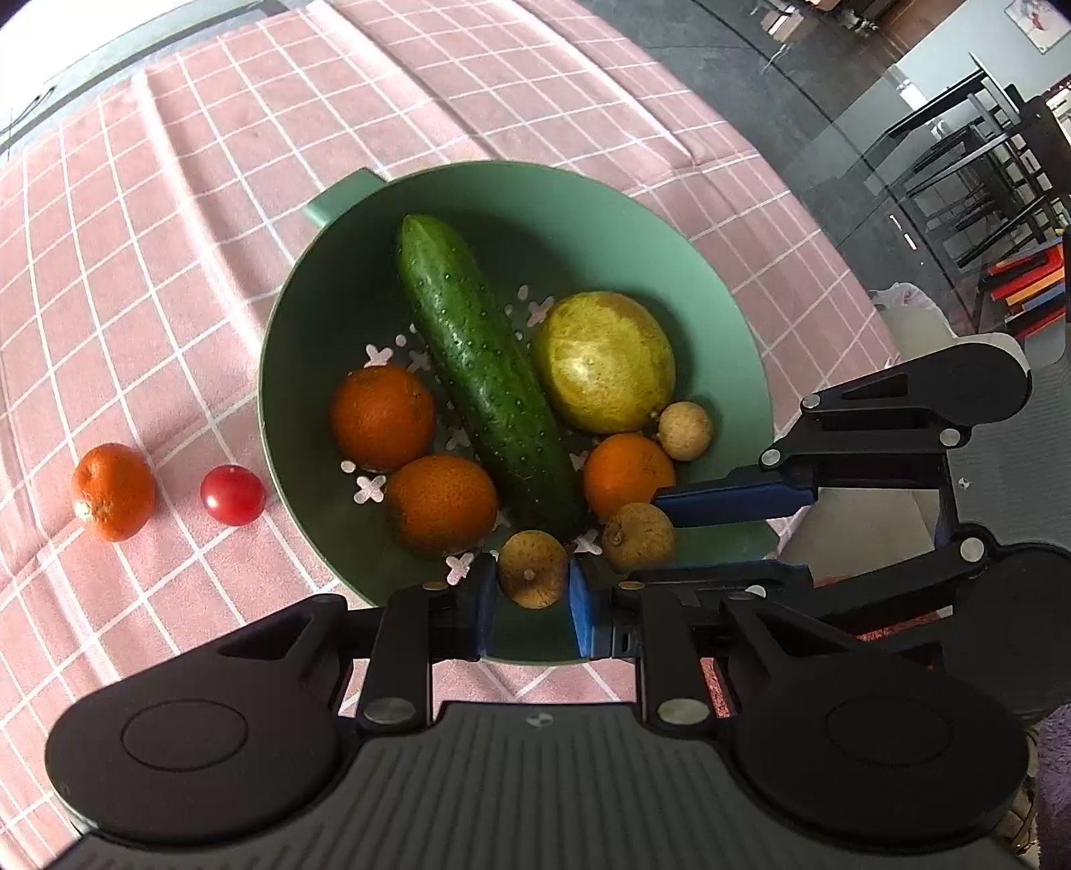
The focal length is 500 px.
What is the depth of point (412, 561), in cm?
18.0
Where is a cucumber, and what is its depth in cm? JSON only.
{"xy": [486, 375], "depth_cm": 19.1}
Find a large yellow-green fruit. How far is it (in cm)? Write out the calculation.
Location: (603, 362)
Edges: (578, 293), (633, 431)
Size in the image = sqrt((633 - 578)^2 + (431 - 293)^2) = 149 px
Actual size: about 6.5 cm
Distance = focal length * actual size / size in the image = 500 * 6.5 / 149 = 21.8 cm
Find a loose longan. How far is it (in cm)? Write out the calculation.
Location: (683, 421)
Edges: (668, 406), (703, 455)
Size in the image = sqrt((703 - 668)^2 + (455 - 406)^2) = 60 px
Actual size: about 2.6 cm
Distance = focal length * actual size / size in the image = 500 * 2.6 / 60 = 21.7 cm
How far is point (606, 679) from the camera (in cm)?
22.6
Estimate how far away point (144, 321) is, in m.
0.192
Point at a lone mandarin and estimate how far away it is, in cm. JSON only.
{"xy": [114, 491], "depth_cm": 14.7}
